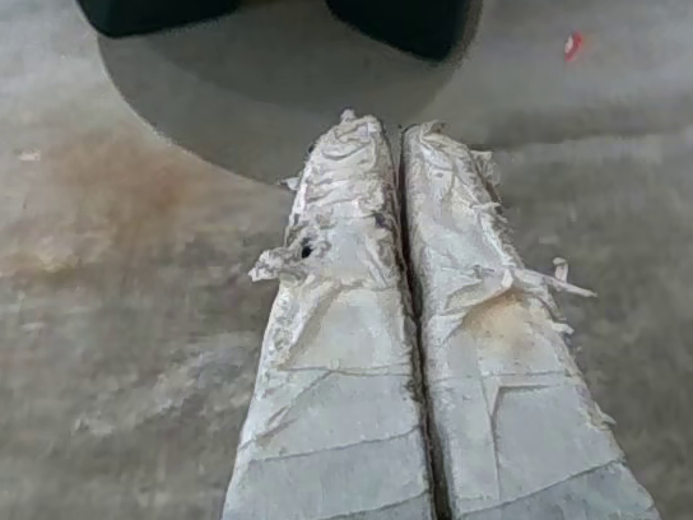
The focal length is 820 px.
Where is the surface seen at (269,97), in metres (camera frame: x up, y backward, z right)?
(0.226, -1.117, -0.110)

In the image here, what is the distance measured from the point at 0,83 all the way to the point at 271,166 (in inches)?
18.27

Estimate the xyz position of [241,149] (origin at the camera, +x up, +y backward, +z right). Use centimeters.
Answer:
(14.5, -105.5, -14.0)

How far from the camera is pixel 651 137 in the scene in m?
1.027

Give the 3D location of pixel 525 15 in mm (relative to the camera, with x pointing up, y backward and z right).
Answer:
(366, -1208, 265)

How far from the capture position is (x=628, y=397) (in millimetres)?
803

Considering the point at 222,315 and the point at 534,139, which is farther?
the point at 534,139

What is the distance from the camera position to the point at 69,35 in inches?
49.16

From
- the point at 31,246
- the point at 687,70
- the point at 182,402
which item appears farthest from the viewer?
the point at 687,70

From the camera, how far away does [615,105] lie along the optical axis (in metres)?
1.069

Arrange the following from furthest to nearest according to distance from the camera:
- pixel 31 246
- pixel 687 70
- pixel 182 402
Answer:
1. pixel 687 70
2. pixel 31 246
3. pixel 182 402

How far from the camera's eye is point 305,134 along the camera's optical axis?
41.42 inches

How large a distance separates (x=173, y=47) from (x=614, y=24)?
65.3 cm

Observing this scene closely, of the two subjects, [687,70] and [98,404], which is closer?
[98,404]

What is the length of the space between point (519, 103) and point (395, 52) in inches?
8.01

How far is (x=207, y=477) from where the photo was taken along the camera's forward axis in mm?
773

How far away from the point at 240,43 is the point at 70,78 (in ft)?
0.835

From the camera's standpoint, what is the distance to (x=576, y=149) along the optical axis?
102.1cm

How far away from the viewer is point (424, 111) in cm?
107.1

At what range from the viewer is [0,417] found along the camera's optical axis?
0.823 m

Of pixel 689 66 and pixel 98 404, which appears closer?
pixel 98 404

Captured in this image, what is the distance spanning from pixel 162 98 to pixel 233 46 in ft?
0.483

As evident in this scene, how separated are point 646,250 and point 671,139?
190 mm
